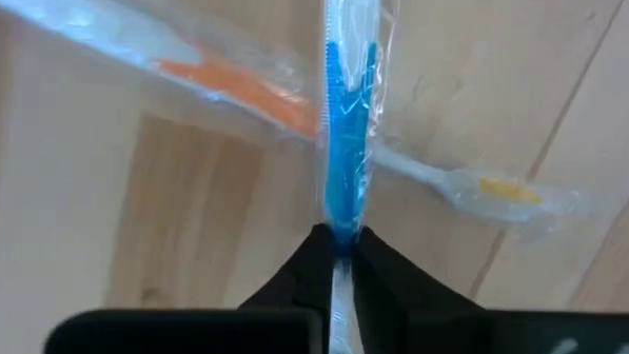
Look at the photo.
Q: How far away does pixel (143,240) sit from the point where this was shot?
[A] 20.1 centimetres
[B] 37.5 centimetres
[C] 10.8 centimetres
A: C
Q: Which one is more in the foreground, the orange-accented wrapped toothbrush at (235,80) or pixel (438,205)?
[A] pixel (438,205)
[B] the orange-accented wrapped toothbrush at (235,80)
A: B
Q: Distance of pixel (606,321) from the lens?
[A] 3.5 centimetres
[B] 5.8 centimetres
A: A
Q: How far away from the viewer does the blue-accented toothbrush at (347,149) sit?
[A] 9.5 centimetres
[B] 14.5 centimetres
A: A
Q: What's the z-distance of pixel (611,228) from the camera?
[A] 13.6 centimetres
[B] 9.3 centimetres
A: A
